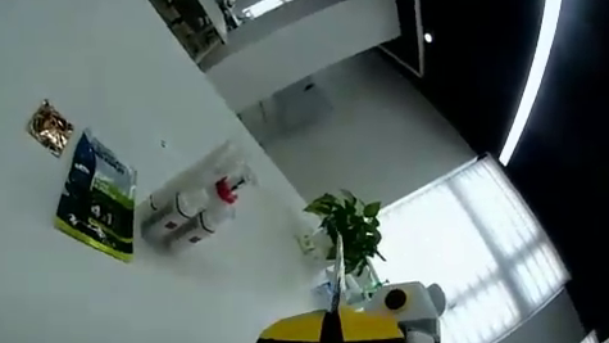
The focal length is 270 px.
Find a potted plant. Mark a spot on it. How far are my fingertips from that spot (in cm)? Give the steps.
Where the fingertips would meet: at (322, 291), depth ≈ 12.4 cm
Potted plant: at (359, 237), depth ≈ 106.7 cm
Forward = object depth − fingertip depth = 106.7 − 12.4 = 94.3 cm
Right of the fingertips ≈ 13.0 cm
Down from the fingertips ≈ 15.1 cm
Total distance = √(forward² + right² + down²) = √(94.3² + 13.0² + 15.1²) = 96.4 cm
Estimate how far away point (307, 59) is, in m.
2.639
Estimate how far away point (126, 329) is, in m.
0.196
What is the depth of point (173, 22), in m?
2.297
